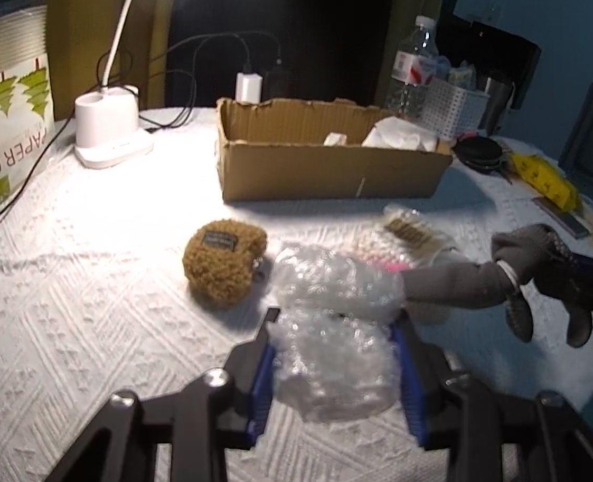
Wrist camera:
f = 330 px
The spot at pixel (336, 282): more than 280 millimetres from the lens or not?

No.

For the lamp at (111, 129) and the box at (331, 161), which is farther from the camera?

The lamp, by depth.

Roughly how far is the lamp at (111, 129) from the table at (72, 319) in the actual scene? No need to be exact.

Around 272 millimetres, point to point.

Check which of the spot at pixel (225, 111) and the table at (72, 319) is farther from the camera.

The spot at pixel (225, 111) is further away.

